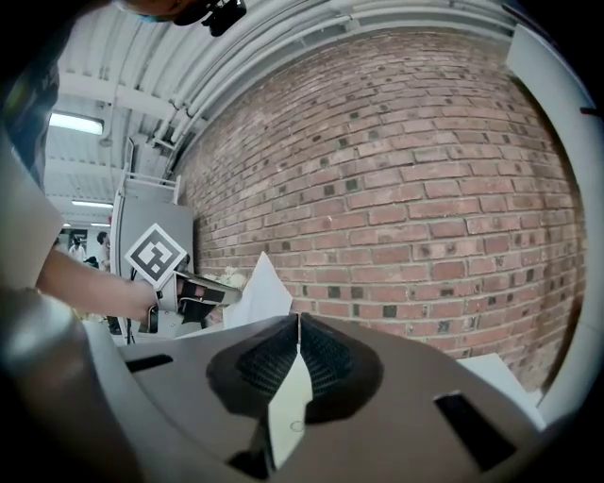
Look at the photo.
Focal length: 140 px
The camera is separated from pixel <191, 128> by 46.0 inches.
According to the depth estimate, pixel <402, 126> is 13.5 inches from the camera.
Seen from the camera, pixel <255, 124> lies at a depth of 27.1 inches.
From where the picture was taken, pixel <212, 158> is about 36.2 inches away.
